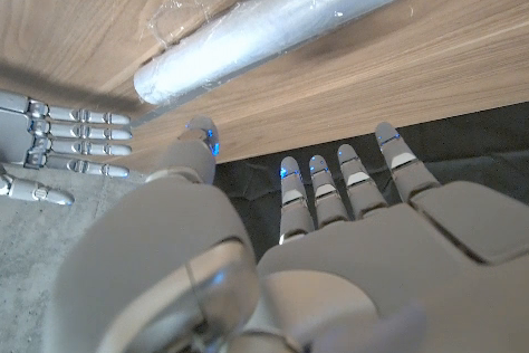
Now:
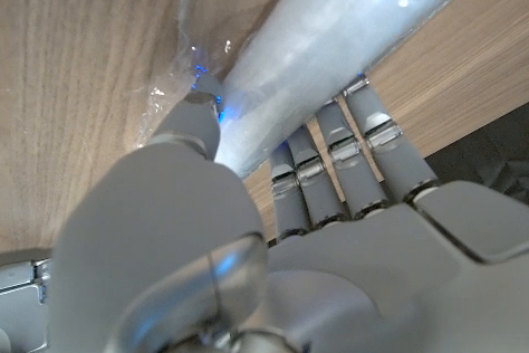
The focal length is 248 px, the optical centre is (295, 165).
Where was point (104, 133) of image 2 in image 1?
[129, 5]
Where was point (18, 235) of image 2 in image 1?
[33, 54]
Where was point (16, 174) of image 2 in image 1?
[59, 6]
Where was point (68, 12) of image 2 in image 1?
out of view
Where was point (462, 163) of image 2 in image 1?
[376, 147]
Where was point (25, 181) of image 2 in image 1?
[62, 13]
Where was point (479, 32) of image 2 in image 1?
[382, 48]
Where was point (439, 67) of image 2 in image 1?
[358, 61]
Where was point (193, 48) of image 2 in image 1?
out of view
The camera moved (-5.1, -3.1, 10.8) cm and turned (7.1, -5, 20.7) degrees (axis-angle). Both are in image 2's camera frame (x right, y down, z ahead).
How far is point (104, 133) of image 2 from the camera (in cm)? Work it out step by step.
Match in image 1: (129, 5)
Lens distortion: small, but non-square pixels can throw off triangulation
Depth ~ 16.0 cm
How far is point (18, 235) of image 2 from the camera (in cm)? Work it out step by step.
Match in image 1: (33, 54)
Lens distortion: small, but non-square pixels can throw off triangulation
Depth ~ 24.2 cm
